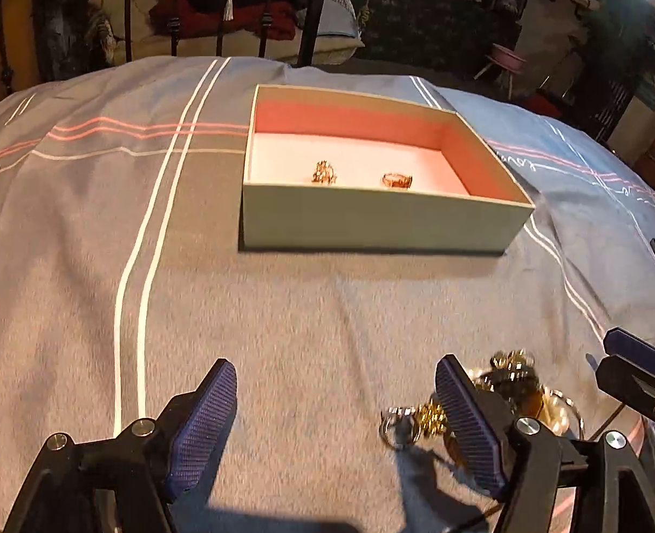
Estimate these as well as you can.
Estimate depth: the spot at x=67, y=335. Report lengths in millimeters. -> Maybe 128 millimeters.
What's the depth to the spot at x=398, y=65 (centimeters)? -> Roughly 217.6 centimeters from the viewpoint.
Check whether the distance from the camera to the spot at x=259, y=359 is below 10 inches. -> Yes.
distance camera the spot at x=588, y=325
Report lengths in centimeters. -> 19.5 centimeters.
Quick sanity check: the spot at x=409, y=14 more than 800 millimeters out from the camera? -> Yes.
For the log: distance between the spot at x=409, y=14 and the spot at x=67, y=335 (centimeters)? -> Around 270.9 centimeters.
